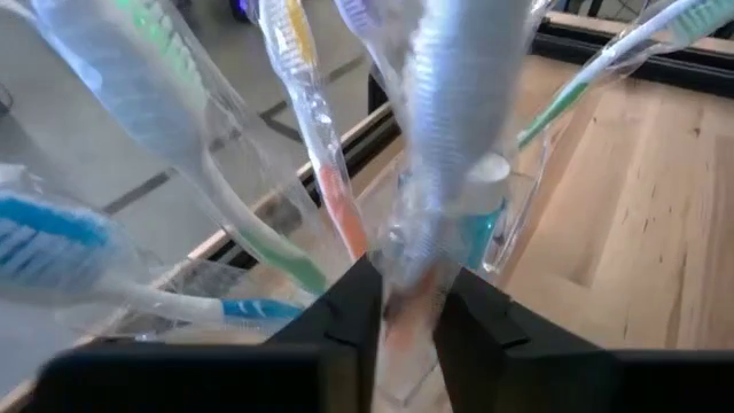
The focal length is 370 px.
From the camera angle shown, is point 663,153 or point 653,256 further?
point 663,153

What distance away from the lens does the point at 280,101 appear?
6.829ft

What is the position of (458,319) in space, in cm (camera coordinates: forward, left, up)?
(7.6, -1.8, -2.3)

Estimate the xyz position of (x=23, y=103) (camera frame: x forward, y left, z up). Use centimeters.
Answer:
(214.1, 201.4, 61.6)

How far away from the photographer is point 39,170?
1.704 metres

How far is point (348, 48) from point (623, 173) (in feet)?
8.650

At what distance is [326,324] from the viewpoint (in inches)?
2.56

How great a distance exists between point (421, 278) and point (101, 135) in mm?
2326

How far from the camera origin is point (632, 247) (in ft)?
0.807

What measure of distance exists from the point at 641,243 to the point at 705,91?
0.897 ft

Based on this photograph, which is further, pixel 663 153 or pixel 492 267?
pixel 663 153

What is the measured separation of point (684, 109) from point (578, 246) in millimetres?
247

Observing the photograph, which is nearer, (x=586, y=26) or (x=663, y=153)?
(x=663, y=153)

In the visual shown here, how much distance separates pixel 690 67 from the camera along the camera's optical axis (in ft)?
1.332

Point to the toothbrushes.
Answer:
[306,109]

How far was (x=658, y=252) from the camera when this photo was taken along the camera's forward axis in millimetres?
242

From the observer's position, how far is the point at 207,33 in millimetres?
2797

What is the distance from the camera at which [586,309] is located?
21.4 cm
